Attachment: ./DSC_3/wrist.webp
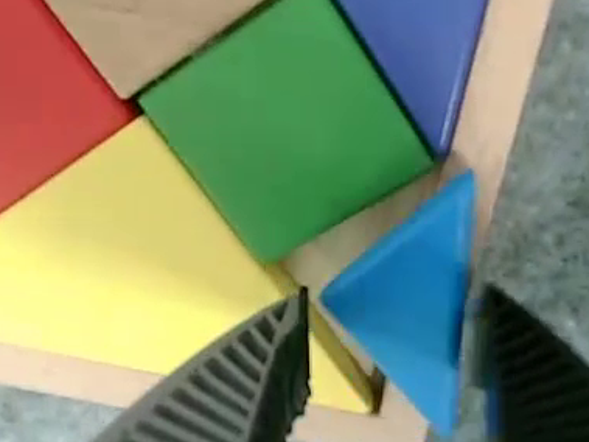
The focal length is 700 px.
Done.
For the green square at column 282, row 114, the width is 3.6 cm.
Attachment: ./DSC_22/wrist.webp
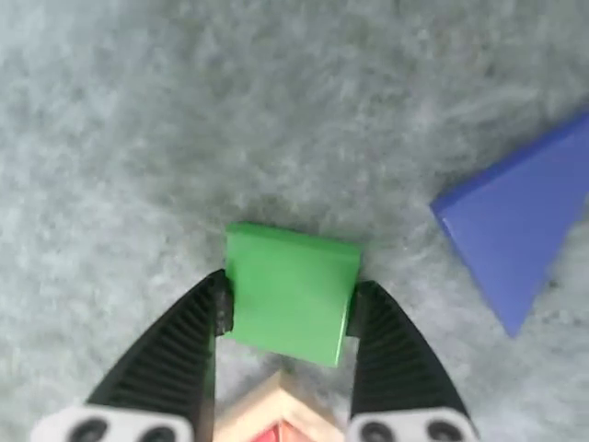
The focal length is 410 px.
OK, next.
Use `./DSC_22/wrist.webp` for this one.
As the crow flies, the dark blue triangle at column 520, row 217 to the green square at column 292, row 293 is 6.2 cm.
